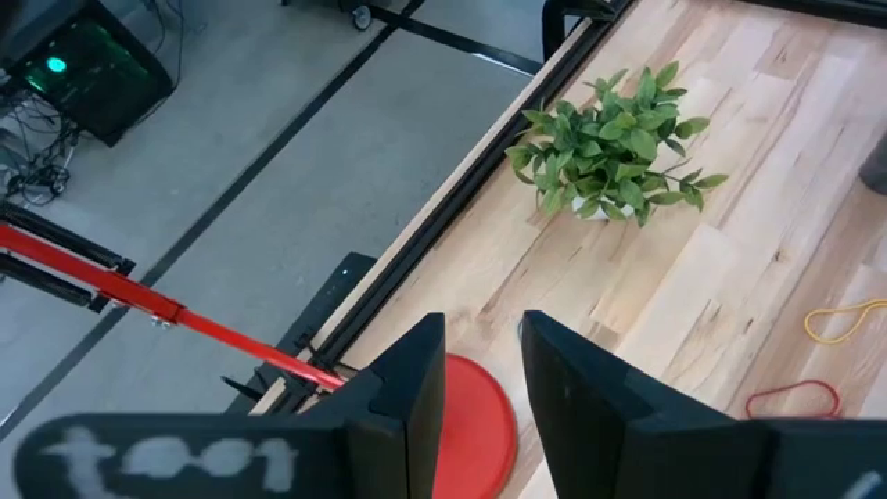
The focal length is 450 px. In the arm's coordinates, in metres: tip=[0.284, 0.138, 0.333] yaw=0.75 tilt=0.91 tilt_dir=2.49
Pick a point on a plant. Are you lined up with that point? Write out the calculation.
Plant: pixel (589, 160)
Going straight down, the gripper lands at: (542, 471)
Error right in the picture ≈ 0.071 m
Error up in the picture ≈ 0.230 m
Picture right, in the arm's axes = (cos(yaw), sin(yaw)) = (cos(0.75), sin(0.75)) = (0.732, 0.682)
Picture up, in the arm's axes = (-sin(yaw), cos(yaw)) = (-0.682, 0.732)
Move = error right · picture right + error up · picture up = 0.071 · (0.732, 0.682) + 0.230 · (-0.682, 0.732) = (-0.105, 0.217) m
New position = tip + move = (0.284, 0.138) + (-0.105, 0.217) = (0.179, 0.355) m
Distance to move = √((-0.105)² + 0.217²) = 0.241 m
Lined up (within 0.02 m)? 0.241 ≥ 0.02, so no
